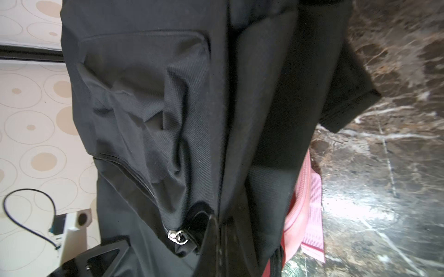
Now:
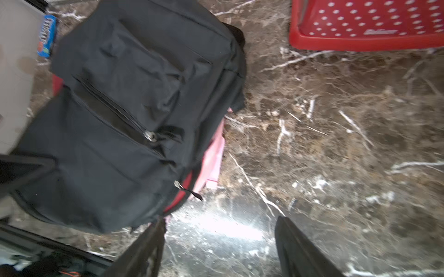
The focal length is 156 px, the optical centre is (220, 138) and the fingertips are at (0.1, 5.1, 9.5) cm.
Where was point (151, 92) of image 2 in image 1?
[154, 153]
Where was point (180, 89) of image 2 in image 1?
[178, 137]
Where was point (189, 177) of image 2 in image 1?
[265, 270]
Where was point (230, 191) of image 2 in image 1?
[356, 269]
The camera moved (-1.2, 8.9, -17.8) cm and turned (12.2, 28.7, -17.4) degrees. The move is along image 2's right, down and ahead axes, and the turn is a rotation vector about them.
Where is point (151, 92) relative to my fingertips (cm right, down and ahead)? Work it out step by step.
In image 1: (154, 153)
Lens distortion: small
With the camera's turn undone = (154, 153) rotated by (-12.2, -28.7, 17.4) degrees = (8, 156)
Disparity in x = 8 - 151 = -143 px
Pixels from centre = 8 - 220 = -212 px
Depth = (focal length × move right - pixels from centre × move ahead) / disparity = (156 × (-1.2) - (-212) × (-17.8)) / (-143) = (-187.2 - 3773.6) / (-143) = -3960.8 / (-143) = 27.7 cm
Right of the camera ≈ -12.3 cm
Down from the camera ≈ -7.5 cm
Offset = (right, down, depth) - fingertips = (-12.3, -7.5, 27.7) - (0.1, 5.1, 9.5) = (-12.4, -12.6, 18.2) cm
If I closed now, would that point be between the fingertips? no
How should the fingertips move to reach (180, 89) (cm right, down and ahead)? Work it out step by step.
In image 1: (178, 137)
Lens distortion: small
With the camera's turn undone = (178, 137) rotated by (-12.2, -28.7, 17.4) degrees = (68, 144)
Disparity in x = 68 - 180 = -112 px
Pixels from centre = 68 - 220 = -152 px
Depth = (focal length × move right - pixels from centre × move ahead) / disparity = (156 × (-1.2) - (-152) × (-17.8)) / (-112) = (-187.2 - 2705.6) / (-112) = -2892.8 / (-112) = 25.8 cm
Right of the camera ≈ -6.7 cm
Down from the camera ≈ -7.6 cm
Offset = (right, down, depth) - fingertips = (-6.7, -7.6, 25.8) - (0.1, 5.1, 9.5) = (-6.8, -12.7, 16.3) cm
If I closed now, would that point be between the fingertips? no
